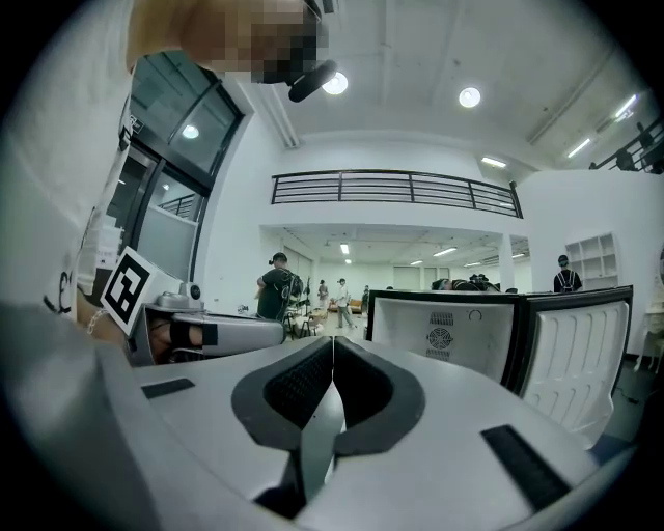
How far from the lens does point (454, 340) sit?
45.3cm

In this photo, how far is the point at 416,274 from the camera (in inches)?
196.73

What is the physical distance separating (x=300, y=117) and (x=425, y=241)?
14.095 feet

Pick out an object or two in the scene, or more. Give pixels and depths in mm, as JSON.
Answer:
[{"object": "fridge", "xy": [447, 331], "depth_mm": 472}]

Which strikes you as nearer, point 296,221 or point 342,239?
point 296,221

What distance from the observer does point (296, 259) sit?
5.021 m

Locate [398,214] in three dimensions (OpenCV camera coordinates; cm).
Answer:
(124.4, -90.8, 279.3)

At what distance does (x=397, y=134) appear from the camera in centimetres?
297.1

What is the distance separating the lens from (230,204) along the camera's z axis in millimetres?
2249

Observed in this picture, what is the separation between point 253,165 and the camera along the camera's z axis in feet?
8.538

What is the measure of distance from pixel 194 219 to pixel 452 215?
4.722 m

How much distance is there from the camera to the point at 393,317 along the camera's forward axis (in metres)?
0.576

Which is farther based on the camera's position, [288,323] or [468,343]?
[288,323]

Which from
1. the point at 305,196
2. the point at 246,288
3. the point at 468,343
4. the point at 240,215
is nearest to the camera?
the point at 468,343

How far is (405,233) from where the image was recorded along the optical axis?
3.410 meters

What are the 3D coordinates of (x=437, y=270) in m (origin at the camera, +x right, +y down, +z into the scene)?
(3.645, 0.305, 4.916)

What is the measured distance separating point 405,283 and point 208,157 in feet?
20.177

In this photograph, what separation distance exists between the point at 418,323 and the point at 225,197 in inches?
113.69
